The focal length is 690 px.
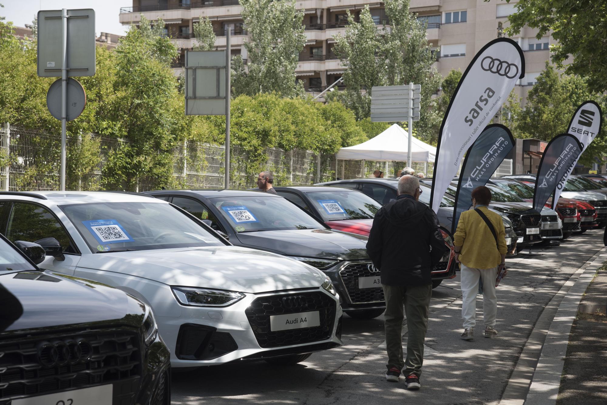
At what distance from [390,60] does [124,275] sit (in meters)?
44.0

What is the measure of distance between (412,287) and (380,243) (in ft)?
1.46

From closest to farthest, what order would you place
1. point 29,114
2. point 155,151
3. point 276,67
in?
point 29,114 → point 155,151 → point 276,67

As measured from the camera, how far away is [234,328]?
482 centimetres

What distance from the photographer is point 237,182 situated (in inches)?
923

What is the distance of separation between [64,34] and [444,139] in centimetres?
568

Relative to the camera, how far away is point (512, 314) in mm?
9078

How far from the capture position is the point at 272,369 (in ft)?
19.6

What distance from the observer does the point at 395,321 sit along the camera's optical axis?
567 cm

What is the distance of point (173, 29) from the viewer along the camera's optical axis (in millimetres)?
67188

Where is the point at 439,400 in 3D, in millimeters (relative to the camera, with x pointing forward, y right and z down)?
(5285, 1044, 1530)

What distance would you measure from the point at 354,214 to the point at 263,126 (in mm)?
14891

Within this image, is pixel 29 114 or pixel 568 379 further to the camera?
pixel 29 114

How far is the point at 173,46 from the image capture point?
66.4 ft

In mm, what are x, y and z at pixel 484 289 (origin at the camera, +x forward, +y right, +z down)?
(7543, 1988, 955)

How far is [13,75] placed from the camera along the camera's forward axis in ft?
47.5

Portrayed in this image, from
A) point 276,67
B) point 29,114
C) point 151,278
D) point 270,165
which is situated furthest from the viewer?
point 276,67

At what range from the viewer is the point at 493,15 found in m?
62.1

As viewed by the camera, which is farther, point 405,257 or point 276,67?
point 276,67

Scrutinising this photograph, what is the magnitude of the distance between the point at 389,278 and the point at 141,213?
235 centimetres

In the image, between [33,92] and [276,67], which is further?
[276,67]

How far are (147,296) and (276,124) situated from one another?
21.2 metres

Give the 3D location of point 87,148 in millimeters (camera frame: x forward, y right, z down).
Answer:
(15867, -5004, -1257)
